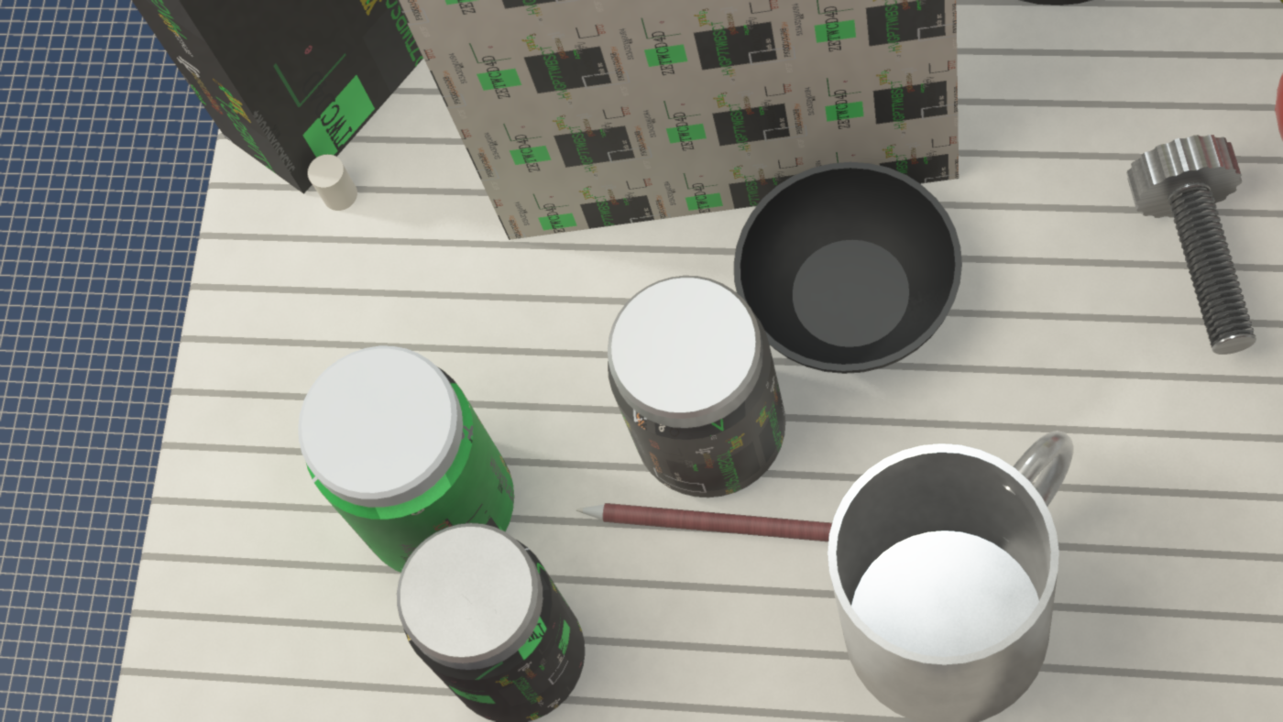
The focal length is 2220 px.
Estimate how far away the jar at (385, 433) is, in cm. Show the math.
Physical size ≈ 8.3 cm
Endpoints: (340, 358), (443, 528)
Size in the image = √((443 - 340)² + (528 - 358)²) = 199 px
Distance = focal length × physical size / size in the image = 2220 × 8.3 / 199 = 92.6 cm
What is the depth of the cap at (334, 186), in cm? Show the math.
Physical size ≈ 2.9 cm
Endpoints: (317, 157), (347, 207)
Size in the image = √((347 - 317)² + (207 - 157)²) = 58 px
Distance = focal length × physical size / size in the image = 2220 × 2.9 / 58 = 111.0 cm
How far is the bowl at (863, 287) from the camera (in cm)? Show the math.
Physical size ≈ 9.7 cm
Endpoints: (793, 175), (906, 355)
Size in the image = √((906 - 793)² + (355 - 175)²) = 213 px
Distance = focal length × physical size / size in the image = 2220 × 9.7 / 213 = 101.1 cm
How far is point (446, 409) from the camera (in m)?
0.900
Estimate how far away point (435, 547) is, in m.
0.886
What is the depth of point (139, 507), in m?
1.967
